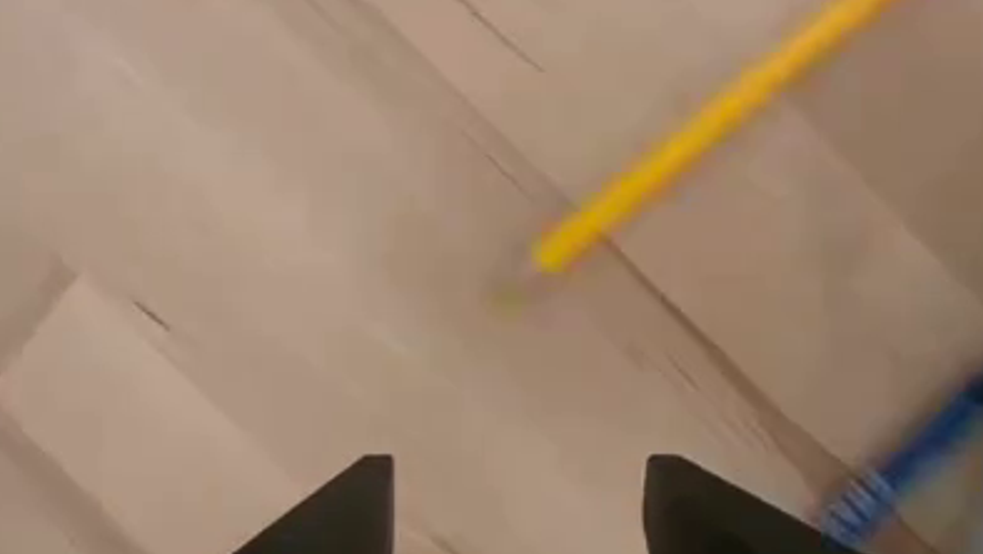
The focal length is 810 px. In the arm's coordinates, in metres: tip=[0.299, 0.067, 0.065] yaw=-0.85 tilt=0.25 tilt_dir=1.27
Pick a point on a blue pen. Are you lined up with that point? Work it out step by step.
Blue pen: pixel (874, 492)
Spot straight below the gripper: (549, 383)
Gap right in the image ≈ 0.071 m
Gap up in the image ≈ -0.022 m
Image right, in the arm's axes = (cos(yaw), sin(yaw)) = (cos(-0.85), sin(-0.85)) = (0.660, -0.751)
Image up, in the arm's axes = (-sin(yaw), cos(yaw)) = (0.751, 0.660)
Move = gap right · image right + gap up · image up = 0.071 · (0.660, -0.751) + (-0.022) · (0.751, 0.660) = (0.030, -0.068) m
Goal = tip + move = (0.299, 0.067) + (0.030, -0.068) = (0.329, -0.001) m
Distance to move = √(0.030² + (-0.068)²) = 0.074 m
Lined up (within 0.02 m)? 0.074 ≥ 0.02, so no
